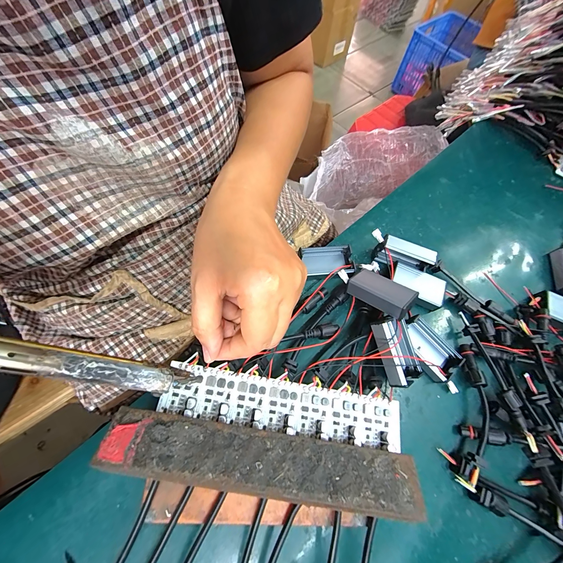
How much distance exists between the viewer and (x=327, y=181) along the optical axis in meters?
0.652

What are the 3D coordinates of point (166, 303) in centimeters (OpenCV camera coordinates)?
(-11.7, 2.2, 25.8)

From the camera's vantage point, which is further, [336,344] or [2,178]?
[336,344]

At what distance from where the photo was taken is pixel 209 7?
152 mm

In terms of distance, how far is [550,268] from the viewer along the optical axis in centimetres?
28.1

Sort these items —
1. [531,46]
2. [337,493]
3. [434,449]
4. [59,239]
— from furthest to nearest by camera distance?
[531,46] > [434,449] > [59,239] > [337,493]

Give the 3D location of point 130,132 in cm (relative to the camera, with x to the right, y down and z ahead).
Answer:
(-9.8, -9.6, 16.4)

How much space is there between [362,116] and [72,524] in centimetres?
93.6

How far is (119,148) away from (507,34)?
0.563m

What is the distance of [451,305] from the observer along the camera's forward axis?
25.0cm

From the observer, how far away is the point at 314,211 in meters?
0.391

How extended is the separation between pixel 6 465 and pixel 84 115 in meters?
1.007

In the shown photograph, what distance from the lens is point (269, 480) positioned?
0.145m

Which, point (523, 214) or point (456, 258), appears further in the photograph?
point (523, 214)

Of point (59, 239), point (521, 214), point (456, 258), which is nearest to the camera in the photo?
point (59, 239)

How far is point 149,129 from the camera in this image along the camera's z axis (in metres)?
0.169

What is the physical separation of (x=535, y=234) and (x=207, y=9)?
1.291 ft

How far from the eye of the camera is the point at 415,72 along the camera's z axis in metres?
1.558

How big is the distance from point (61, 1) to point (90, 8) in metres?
0.011

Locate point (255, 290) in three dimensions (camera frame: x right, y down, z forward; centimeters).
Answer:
(-1.5, 0.5, 14.8)

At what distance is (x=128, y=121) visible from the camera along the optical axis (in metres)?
0.162

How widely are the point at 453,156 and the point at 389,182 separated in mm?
304

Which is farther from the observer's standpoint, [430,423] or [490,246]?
[490,246]
